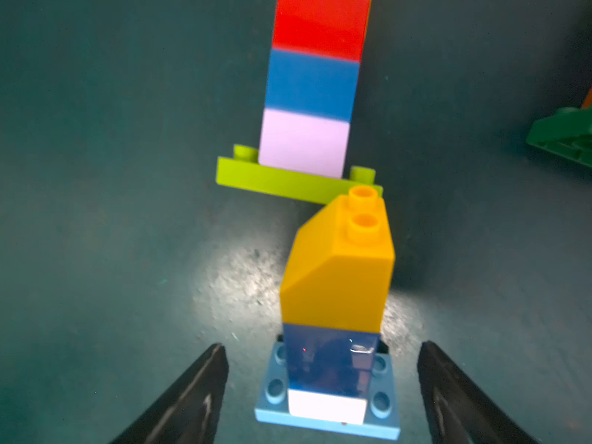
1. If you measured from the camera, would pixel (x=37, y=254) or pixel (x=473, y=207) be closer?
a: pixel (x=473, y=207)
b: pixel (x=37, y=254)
a
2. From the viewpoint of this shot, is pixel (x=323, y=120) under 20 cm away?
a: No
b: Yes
b
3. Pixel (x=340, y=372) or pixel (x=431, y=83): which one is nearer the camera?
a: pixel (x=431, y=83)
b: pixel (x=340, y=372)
b
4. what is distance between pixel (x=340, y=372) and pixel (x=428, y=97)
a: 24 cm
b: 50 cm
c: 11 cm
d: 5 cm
c
